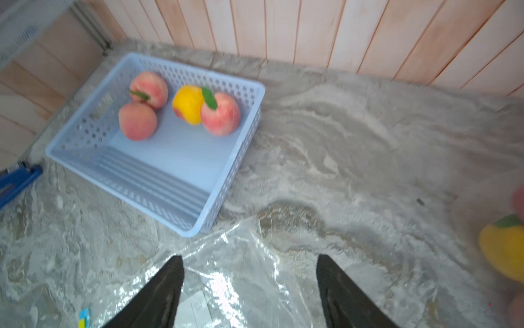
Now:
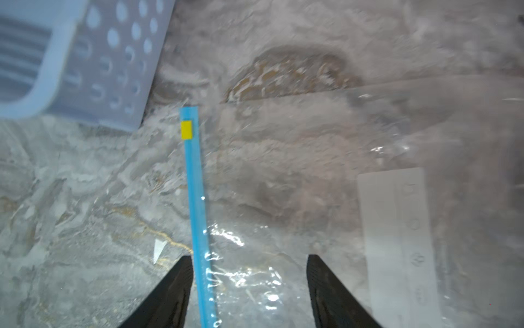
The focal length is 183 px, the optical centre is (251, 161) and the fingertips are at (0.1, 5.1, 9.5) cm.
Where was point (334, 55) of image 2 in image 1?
[309, 207]
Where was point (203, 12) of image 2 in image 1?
[247, 179]
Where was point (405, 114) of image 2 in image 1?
[349, 246]
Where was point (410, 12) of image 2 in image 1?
[351, 190]
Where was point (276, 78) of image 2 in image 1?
[278, 215]
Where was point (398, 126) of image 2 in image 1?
[345, 253]
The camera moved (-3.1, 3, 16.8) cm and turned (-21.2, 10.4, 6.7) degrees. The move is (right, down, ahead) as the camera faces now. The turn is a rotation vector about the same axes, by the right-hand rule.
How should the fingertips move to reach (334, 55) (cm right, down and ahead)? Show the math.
Same point in image 1: (309, 207)
Lens distortion: small, but non-square pixels can throw off triangulation
Depth ~ 15.9 cm
Right of the camera ~ 7.2 cm
Down from the camera ~ -8.6 cm
Offset = (right, down, depth) - fingertips = (7.2, -8.6, 15.9) - (0.1, 5.1, 9.5) = (7.1, -13.7, 6.4) cm
Would the fingertips close on that exact spot? no
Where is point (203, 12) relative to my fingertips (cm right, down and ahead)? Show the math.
Same point in image 1: (247, 179)
Lens distortion: small, but non-square pixels can throw off triangulation
Depth ~ 16.0 cm
Right of the camera ~ -4.2 cm
Down from the camera ~ -12.1 cm
Offset = (right, down, depth) - fingertips = (-4.2, -12.1, 16.0) - (0.1, 5.1, 9.5) = (-4.3, -17.2, 6.5) cm
Would the fingertips close on that exact spot? no
